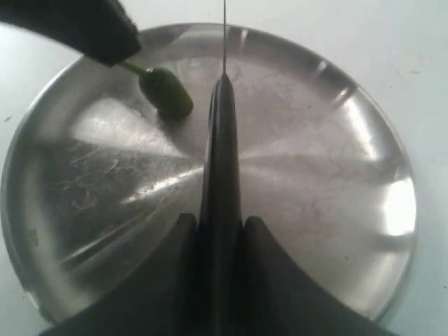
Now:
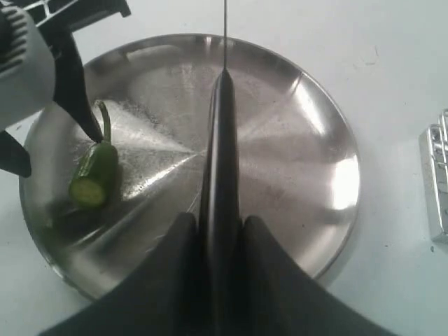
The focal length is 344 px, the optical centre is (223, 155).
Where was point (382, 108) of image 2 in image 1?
[434, 122]
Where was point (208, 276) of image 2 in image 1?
on the gripper
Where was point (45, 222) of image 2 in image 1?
[27, 236]
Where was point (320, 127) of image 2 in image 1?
[367, 141]
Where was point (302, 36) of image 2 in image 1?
[338, 39]
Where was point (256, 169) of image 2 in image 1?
[289, 185]
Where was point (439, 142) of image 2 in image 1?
out of view
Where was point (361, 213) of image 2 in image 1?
[419, 245]
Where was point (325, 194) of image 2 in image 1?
[374, 219]
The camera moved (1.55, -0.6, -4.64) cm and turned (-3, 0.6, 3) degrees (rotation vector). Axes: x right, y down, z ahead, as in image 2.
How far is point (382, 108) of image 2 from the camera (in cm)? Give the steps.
In image 1: (434, 122)
Lens distortion: small
Without the rotation = (434, 122) rotated by (3, -0.6, -3) degrees = (428, 93)
Shift in x = 428 - 382 = 46 px
Pixels from centre = 428 - 223 = 205 px
Depth = (focal length * move right - pixels from centre * move ahead) / shift = (344 * 1.55 - 205 * (-4.64)) / 46 = (533.2 - (-951.2)) / 46 = 1484.4 / 46 = 32.3 cm
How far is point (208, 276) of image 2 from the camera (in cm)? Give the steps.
In image 1: it moves with the camera, so can't triangulate
Depth ≈ 10.0 cm
